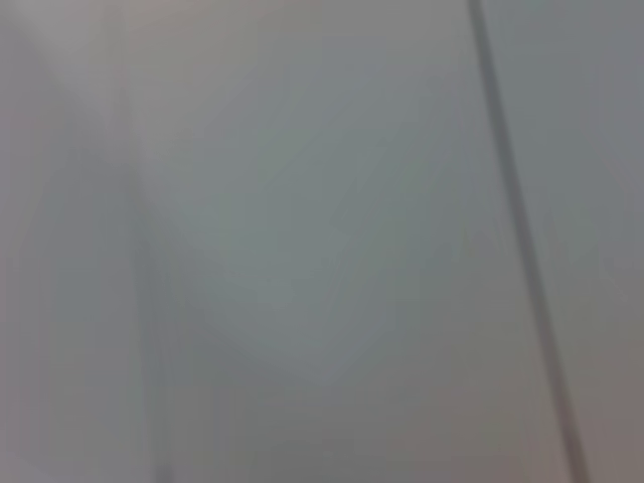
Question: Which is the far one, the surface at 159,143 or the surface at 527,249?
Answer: the surface at 159,143

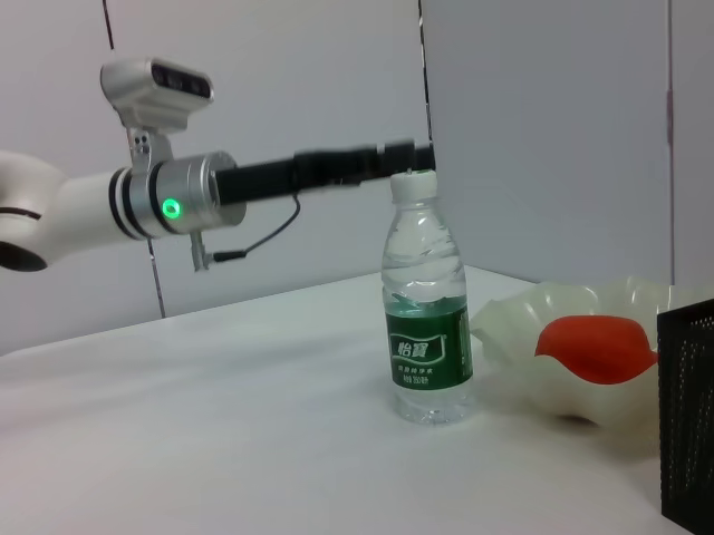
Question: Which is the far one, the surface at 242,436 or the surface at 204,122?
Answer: the surface at 204,122

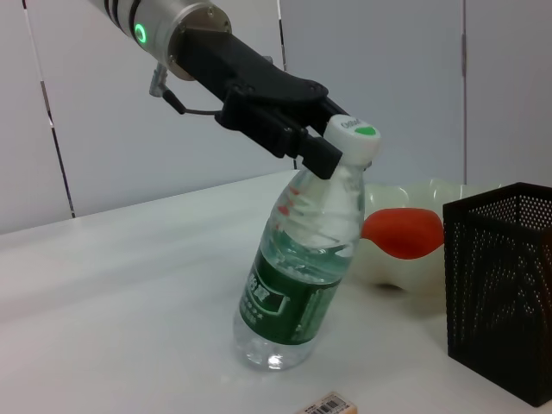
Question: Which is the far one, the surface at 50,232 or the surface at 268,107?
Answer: the surface at 50,232

